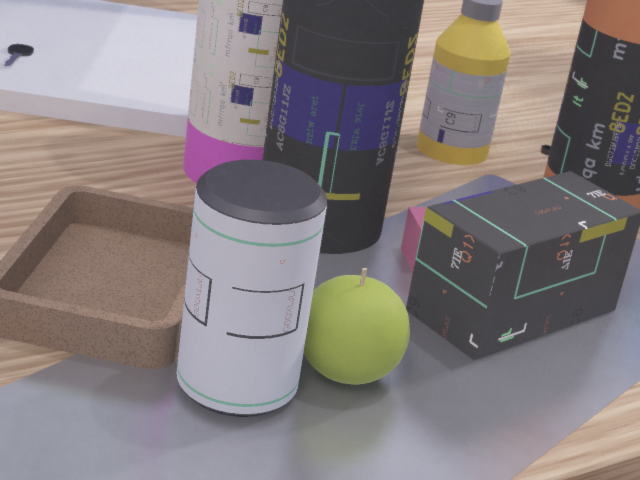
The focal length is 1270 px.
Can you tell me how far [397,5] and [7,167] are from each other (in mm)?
304

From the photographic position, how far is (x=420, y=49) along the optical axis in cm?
122.7

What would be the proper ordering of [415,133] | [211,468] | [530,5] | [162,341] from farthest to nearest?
1. [530,5]
2. [415,133]
3. [162,341]
4. [211,468]

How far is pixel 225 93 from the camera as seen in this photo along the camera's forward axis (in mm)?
860

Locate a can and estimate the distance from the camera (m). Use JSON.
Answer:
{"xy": [249, 286], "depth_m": 0.624}

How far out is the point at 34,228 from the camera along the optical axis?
75.9 centimetres

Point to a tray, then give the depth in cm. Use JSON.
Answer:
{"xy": [101, 273], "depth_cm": 76.8}

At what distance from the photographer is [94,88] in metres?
0.985

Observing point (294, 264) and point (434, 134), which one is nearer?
point (294, 264)

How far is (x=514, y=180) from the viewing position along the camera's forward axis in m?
0.985

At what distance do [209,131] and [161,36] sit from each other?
25.9 cm

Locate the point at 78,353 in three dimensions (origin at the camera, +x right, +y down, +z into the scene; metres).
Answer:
(-0.132, 0.062, 0.695)

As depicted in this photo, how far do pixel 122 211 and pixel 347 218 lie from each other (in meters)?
0.145

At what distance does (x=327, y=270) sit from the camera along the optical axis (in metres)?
0.817

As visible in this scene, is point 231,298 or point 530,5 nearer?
point 231,298

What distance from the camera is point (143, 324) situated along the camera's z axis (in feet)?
2.242

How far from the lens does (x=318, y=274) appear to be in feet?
2.659

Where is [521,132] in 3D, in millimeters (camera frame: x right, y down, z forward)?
(171, -91, 1074)
